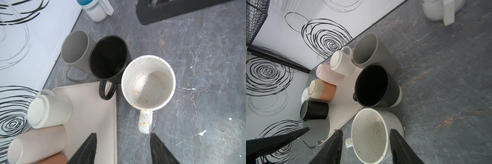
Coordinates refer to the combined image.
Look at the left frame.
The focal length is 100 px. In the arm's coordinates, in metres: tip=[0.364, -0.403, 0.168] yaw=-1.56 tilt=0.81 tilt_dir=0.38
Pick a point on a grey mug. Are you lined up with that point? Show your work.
Grey mug: pixel (75, 47)
Where the gripper would land if lowered straight down: (138, 127)
Error right in the image ≈ -0.149 m
Error up in the image ≈ 0.170 m
Image right, in the arm's axes = (cos(yaw), sin(yaw)) = (cos(-1.56), sin(-1.56)) = (0.011, -1.000)
Image up, in the arm's axes = (-sin(yaw), cos(yaw)) = (1.000, 0.011)
Move = error right × image right + error up × image up = -0.149 × (0.011, -1.000) + 0.170 × (1.000, 0.011) = (0.168, 0.151) m
Target = tip + move = (0.364, -0.403) + (0.168, 0.151) = (0.532, -0.252) m
Length of the move = √(0.168² + 0.151²) = 0.226 m
Lined up (within 0.02 m)? 0.226 ≥ 0.02, so no
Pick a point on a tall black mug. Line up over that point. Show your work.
Tall black mug: pixel (108, 56)
Where the gripper would land if lowered straight down: (138, 127)
Error right in the image ≈ -0.075 m
Error up in the image ≈ 0.150 m
Image right, in the arm's axes = (cos(yaw), sin(yaw)) = (cos(-1.56), sin(-1.56)) = (0.011, -1.000)
Image up, in the arm's axes = (-sin(yaw), cos(yaw)) = (1.000, 0.011)
Move = error right × image right + error up × image up = -0.075 × (0.011, -1.000) + 0.150 × (1.000, 0.011) = (0.149, 0.077) m
Target = tip + move = (0.364, -0.403) + (0.149, 0.077) = (0.513, -0.326) m
Length of the move = √(0.149² + 0.077²) = 0.168 m
Already lined up (within 0.02 m)? 0.168 ≥ 0.02, so no
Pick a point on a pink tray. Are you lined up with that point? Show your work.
Pink tray: pixel (90, 101)
Where the gripper would land if lowered straight down: (138, 127)
Error right in the image ≈ -0.164 m
Error up in the image ≈ 0.052 m
Image right, in the arm's axes = (cos(yaw), sin(yaw)) = (cos(-1.56), sin(-1.56)) = (0.011, -1.000)
Image up, in the arm's axes = (-sin(yaw), cos(yaw)) = (1.000, 0.011)
Move = error right × image right + error up × image up = -0.164 × (0.011, -1.000) + 0.052 × (1.000, 0.011) = (0.050, 0.165) m
Target = tip + move = (0.364, -0.403) + (0.050, 0.165) = (0.414, -0.238) m
Length of the move = √(0.050² + 0.165²) = 0.172 m
Lined up (within 0.02 m)? 0.172 ≥ 0.02, so no
